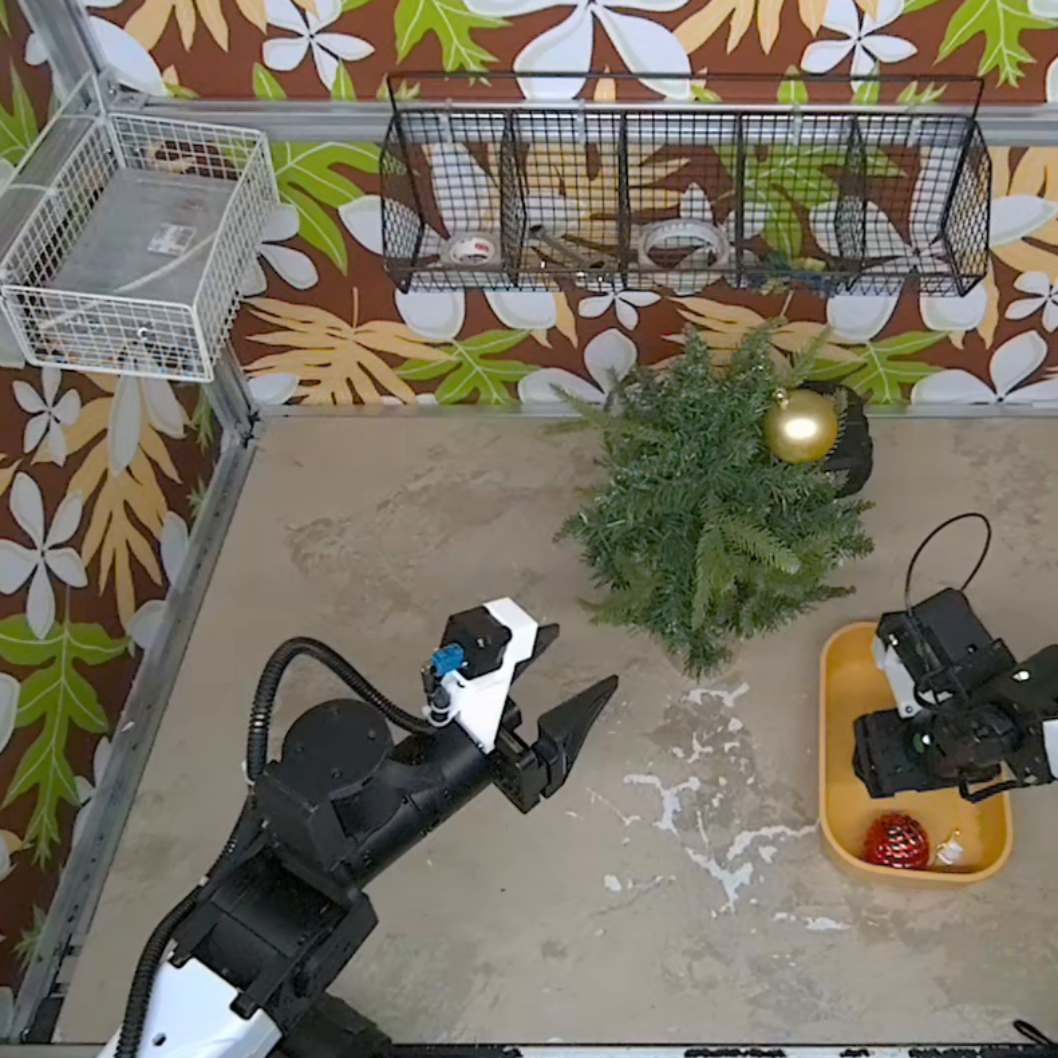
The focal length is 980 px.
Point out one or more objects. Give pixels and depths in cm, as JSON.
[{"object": "white wire basket", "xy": [127, 243], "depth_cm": 87.0}, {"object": "black wire basket", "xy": [812, 185], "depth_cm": 99.1}]
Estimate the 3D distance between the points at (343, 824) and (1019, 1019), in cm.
59.1
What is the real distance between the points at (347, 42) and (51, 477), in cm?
48.1
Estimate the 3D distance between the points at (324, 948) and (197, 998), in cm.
6.4
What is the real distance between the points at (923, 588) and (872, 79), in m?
0.521
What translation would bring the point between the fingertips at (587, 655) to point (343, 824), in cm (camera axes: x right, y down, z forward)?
-12.0, 6.8, -15.5
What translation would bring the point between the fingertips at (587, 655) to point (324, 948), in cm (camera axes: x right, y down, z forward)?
-13.1, 13.6, -15.3
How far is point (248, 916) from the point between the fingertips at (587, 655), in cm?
25.9
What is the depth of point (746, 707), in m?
0.974
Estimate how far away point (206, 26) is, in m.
0.894
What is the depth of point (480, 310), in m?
1.148
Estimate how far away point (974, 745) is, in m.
0.655
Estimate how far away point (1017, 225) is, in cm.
106.8
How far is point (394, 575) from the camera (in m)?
1.075
